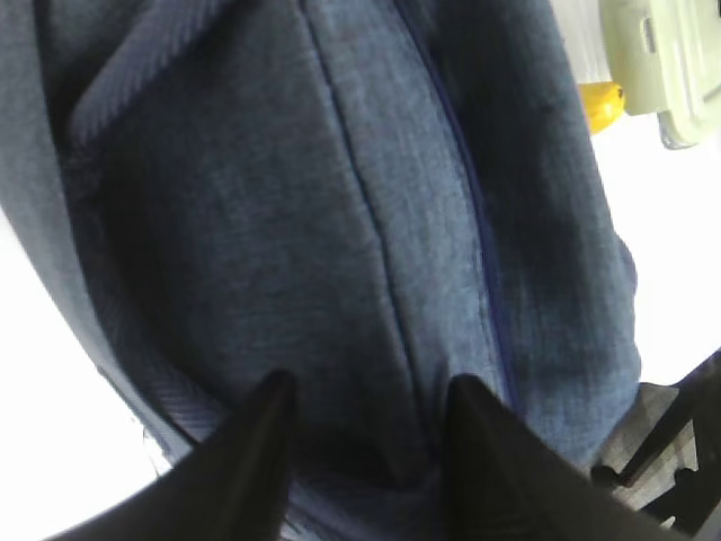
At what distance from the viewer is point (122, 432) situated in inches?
10.00

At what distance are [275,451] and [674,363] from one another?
47.2 centimetres

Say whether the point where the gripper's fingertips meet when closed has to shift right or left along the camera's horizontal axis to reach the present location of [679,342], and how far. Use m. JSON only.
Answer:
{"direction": "right", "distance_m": 0.268}

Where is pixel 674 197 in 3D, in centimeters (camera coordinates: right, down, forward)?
(26.6, -4.6, 47.5)

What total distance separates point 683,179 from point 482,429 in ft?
1.55

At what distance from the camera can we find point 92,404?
24.9 cm

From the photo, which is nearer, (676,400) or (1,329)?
(1,329)

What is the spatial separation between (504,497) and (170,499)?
4.7cm

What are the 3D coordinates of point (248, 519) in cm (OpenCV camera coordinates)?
(-1.5, 3.5, 7.3)

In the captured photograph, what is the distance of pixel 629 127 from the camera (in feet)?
1.46

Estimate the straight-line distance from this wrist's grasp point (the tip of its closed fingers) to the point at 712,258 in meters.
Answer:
0.49

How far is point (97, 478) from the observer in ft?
0.81

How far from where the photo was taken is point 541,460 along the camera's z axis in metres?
0.09

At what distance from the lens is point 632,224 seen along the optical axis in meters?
0.45

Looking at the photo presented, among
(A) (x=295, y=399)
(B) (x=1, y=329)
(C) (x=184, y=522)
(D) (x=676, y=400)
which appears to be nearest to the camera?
(C) (x=184, y=522)

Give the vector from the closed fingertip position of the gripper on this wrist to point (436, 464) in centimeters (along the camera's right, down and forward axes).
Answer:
(1.4, 1.2, 0.3)

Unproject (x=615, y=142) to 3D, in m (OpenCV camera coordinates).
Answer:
(0.200, -0.085, 0.437)

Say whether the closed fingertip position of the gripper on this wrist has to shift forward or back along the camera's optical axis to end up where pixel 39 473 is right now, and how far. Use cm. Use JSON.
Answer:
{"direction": "forward", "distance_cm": 11.7}

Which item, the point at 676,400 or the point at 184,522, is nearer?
the point at 184,522

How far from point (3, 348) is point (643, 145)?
456mm

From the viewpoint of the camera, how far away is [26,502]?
0.23 m

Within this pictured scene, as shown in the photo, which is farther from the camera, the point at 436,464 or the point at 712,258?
the point at 712,258

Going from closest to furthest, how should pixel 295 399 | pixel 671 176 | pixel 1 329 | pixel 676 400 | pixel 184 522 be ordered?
pixel 184 522 → pixel 295 399 → pixel 1 329 → pixel 671 176 → pixel 676 400

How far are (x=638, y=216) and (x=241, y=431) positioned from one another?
1.440ft

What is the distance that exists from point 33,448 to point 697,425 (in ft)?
6.24

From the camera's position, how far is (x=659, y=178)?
464mm

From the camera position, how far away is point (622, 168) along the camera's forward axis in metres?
0.44
